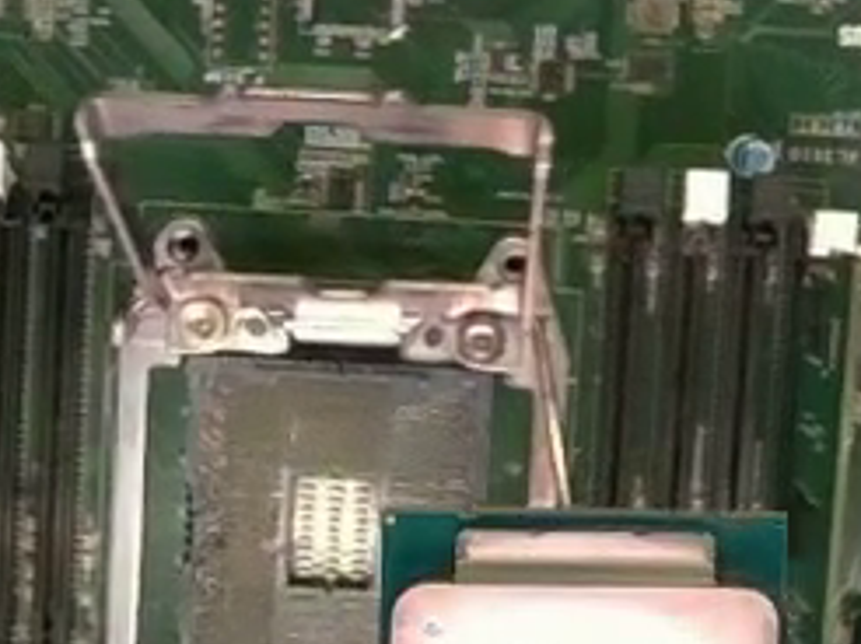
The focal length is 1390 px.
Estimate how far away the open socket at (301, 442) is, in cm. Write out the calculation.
True size ≈ 7.7 cm
Edges: (113, 451), (561, 431)
Size in pixels = sqrt((561 - 113)^2 + (451 - 431)^2) = 448 px
Distance = focal length * true size / size in pixels = 1390 * 7.7 / 448 = 23.9 cm
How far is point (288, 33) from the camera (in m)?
0.237
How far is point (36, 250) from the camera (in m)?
0.235
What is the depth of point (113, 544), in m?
0.239
